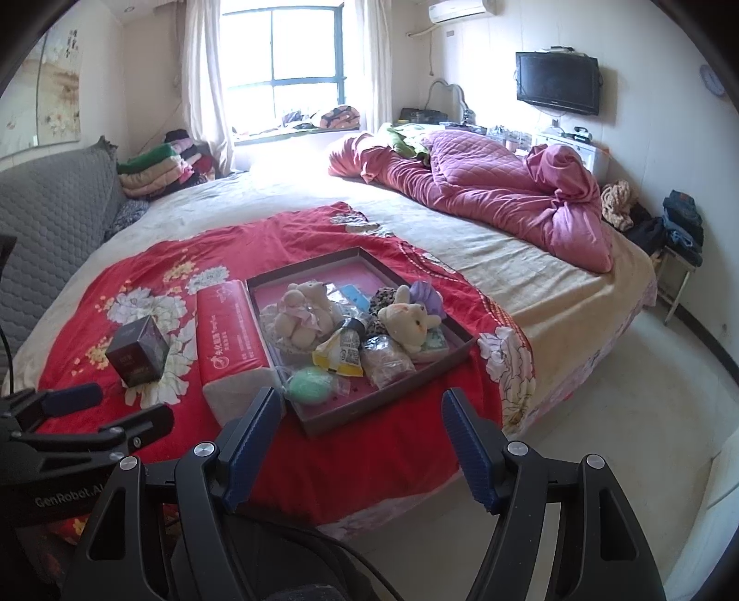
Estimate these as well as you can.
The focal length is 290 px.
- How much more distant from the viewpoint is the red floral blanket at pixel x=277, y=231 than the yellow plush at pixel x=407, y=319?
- 38cm
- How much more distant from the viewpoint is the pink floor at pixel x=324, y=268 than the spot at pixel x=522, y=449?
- 44cm
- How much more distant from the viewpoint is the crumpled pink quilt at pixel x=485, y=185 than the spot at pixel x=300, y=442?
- 49cm
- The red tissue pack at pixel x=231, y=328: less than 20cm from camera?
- No
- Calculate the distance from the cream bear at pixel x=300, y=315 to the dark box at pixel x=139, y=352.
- 25cm
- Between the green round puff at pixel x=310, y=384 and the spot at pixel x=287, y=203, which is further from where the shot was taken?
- The spot at pixel x=287, y=203
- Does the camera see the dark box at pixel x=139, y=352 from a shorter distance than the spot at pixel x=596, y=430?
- Yes
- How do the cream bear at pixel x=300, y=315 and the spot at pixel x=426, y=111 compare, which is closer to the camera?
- The cream bear at pixel x=300, y=315
